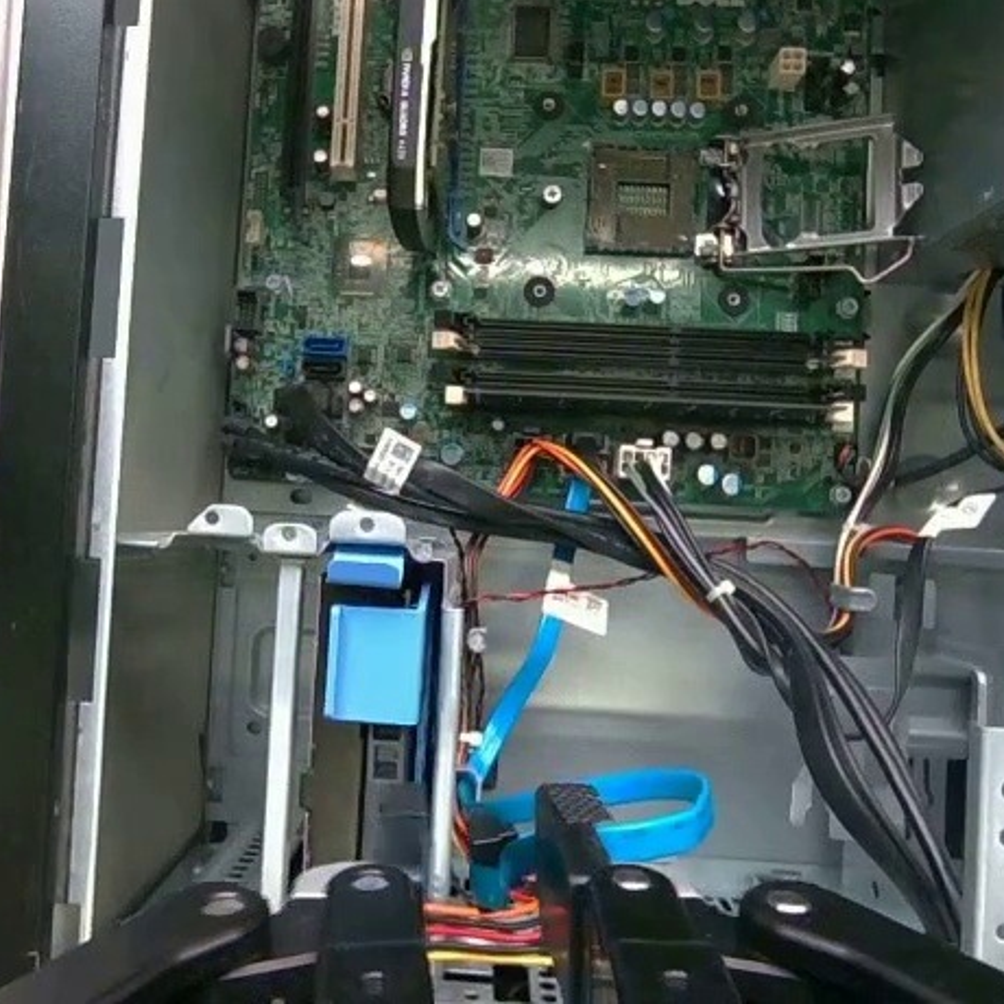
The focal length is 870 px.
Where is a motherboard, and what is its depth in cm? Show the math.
Location: (489, 140)
Edges: (244, 209), (829, 236)
Span in pixels = sqrt((829 - 244)^2 + (236 - 209)^2) = 586 px
Real span: about 22.3 cm
Distance from the camera = focal length * real span / span in pixels = 870 * 22.3 / 586 = 33.1 cm
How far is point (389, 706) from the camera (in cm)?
19.6
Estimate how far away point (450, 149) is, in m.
0.314
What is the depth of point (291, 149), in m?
0.340
